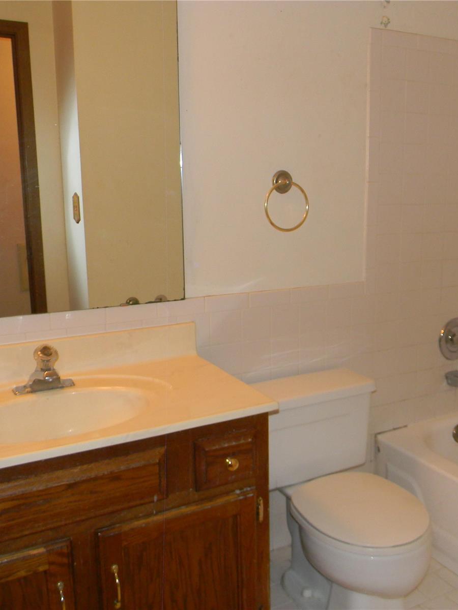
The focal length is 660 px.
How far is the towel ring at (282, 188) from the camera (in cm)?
212.0
